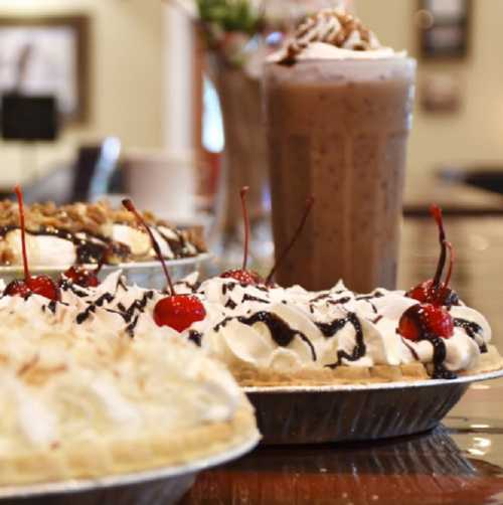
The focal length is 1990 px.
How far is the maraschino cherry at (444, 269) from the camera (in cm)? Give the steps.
Endpoints: (438, 206), (412, 298)
True size ~ 4.2 cm
Size in pixels = sqrt((438 - 412)**2 + (298 - 206)**2) = 96 px
Distance = focal length * true size / size in pixels = 1990 * 4.2 / 96 = 87.1 cm
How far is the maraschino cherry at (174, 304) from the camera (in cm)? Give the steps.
Endpoints: (121, 202), (203, 320)
True size ~ 5.8 cm
Size in pixels = sqrt((203 - 121)**2 + (320 - 202)**2) = 144 px
Distance = focal length * true size / size in pixels = 1990 * 5.8 / 144 = 80.2 cm
